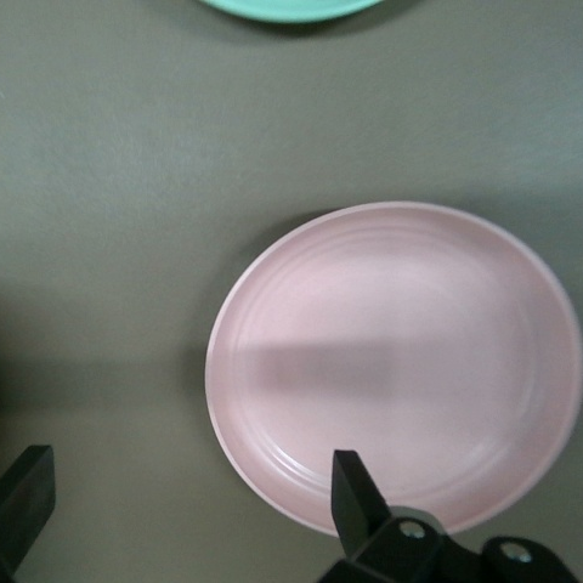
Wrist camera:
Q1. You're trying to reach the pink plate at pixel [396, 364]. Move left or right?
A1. Right

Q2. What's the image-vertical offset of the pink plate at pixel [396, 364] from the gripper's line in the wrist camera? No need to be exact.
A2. Up 11 mm

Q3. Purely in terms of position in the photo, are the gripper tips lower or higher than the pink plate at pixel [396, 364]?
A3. Lower

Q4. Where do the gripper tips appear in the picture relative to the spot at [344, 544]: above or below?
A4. Above

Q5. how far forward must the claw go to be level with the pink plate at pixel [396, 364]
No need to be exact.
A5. 118 mm

